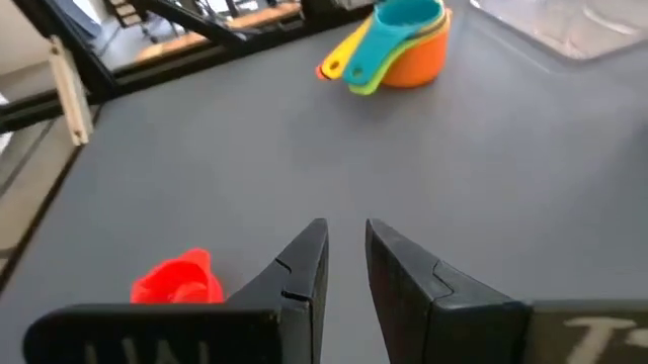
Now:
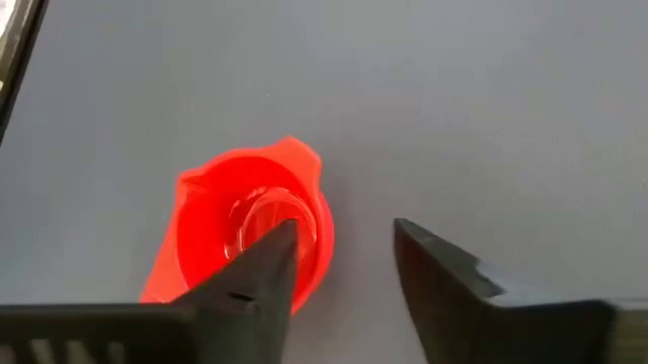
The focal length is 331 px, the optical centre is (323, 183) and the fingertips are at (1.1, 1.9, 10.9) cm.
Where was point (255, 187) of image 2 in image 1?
[178, 285]
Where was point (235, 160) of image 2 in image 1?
[168, 266]
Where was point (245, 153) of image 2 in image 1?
[173, 261]
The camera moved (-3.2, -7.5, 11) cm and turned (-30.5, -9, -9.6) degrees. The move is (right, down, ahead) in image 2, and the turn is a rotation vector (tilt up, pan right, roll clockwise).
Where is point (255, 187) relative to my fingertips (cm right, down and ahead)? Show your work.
In image 1: (178, 285)
Lens distortion: small
Corrected for the turn = (178, 285) rotated by (30.5, 9, 9.6) degrees = (238, 84)
Disparity in y = 84 - 187 = -103 px
Pixels from centre = 84 - 183 = -99 px
Depth = (focal length · move down - pixels from centre · move ahead) / disparity = (331 · (-7.5) - (-99) · 11) / (-103) = (-2482.5 - (-1089)) / (-103) = -1393.5 / (-103) = 13.5 cm
Right of the camera = (x - centre x) · depth / focal length = (255 - 323) · 13.5 / 331 = -2.8 cm
Down from the camera = (y - centre y) · depth / focal length = (187 - 183) · 13.5 / 331 = 0.2 cm
From the fingertips = (right, down, depth) - fingertips = (-2.8, 0.2, 13.5) - (1.1, 1.9, 10.9) = (-3.9, -1.7, 2.6) cm
Between the fingers? no
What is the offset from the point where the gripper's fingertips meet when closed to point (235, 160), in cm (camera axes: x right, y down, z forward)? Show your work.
In image 1: (168, 266)
Lens distortion: small
Corrected for the turn = (168, 266) rotated by (30.5, 9, 9.6) degrees = (228, 64)
Disparity in y = 64 - 160 = -96 px
Pixels from centre = 64 - 183 = -119 px
Depth = (focal length · move down - pixels from centre · move ahead) / disparity = (331 · (-7.5) - (-119) · 11) / (-96) = (-2482.5 - (-1309)) / (-96) = -1173.5 / (-96) = 12.2 cm
Right of the camera = (x - centre x) · depth / focal length = (235 - 323) · 12.2 / 331 = -3.2 cm
Down from the camera = (y - centre y) · depth / focal length = (160 - 183) · 12.2 / 331 = -0.8 cm
From the fingertips = (right, down, depth) - fingertips = (-3.2, -0.8, 12.2) - (1.1, 1.9, 10.9) = (-4.3, -2.7, 1.3) cm
Between the fingers? no
